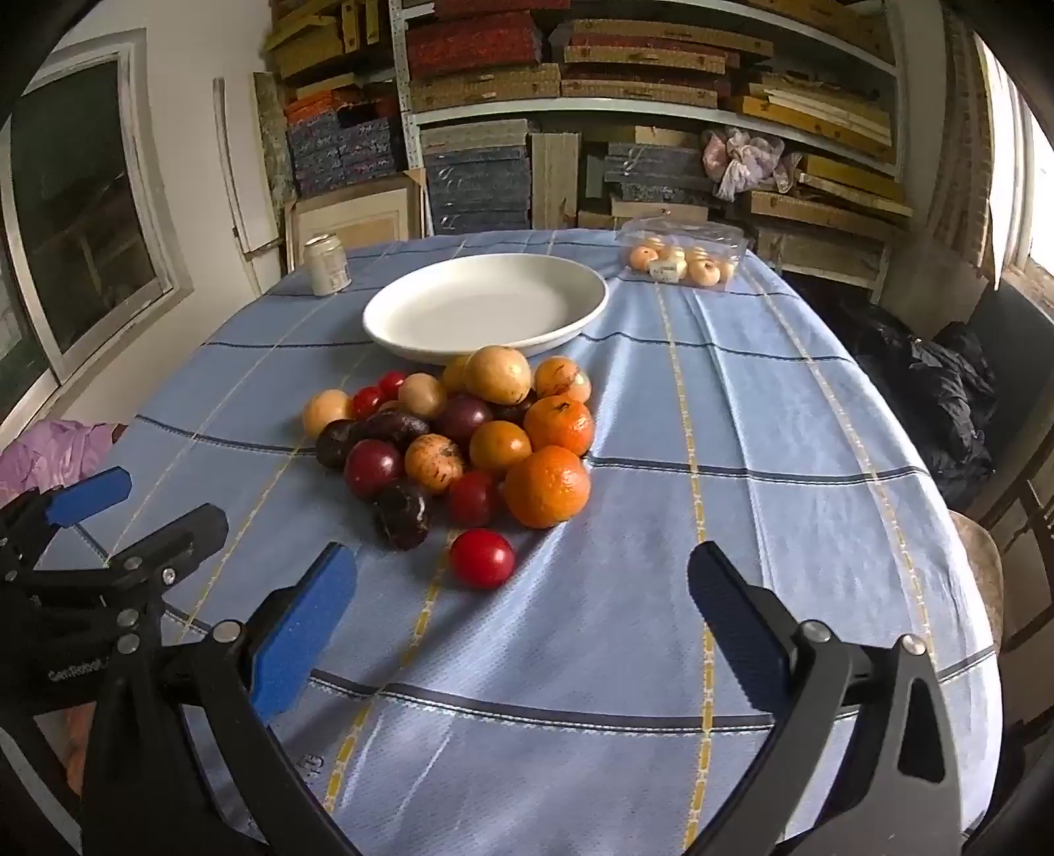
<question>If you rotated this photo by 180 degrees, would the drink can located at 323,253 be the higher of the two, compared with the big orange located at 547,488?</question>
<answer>No.</answer>
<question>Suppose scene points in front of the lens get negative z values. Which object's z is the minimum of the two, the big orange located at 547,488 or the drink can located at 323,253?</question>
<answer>The drink can.</answer>
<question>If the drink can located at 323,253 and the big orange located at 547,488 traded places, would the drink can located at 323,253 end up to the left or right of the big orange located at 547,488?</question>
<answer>Right.</answer>
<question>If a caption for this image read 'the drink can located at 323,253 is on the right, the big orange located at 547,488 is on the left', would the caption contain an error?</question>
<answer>Yes.</answer>
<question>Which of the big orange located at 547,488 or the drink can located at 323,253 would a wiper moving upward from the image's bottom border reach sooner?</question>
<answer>The big orange.</answer>
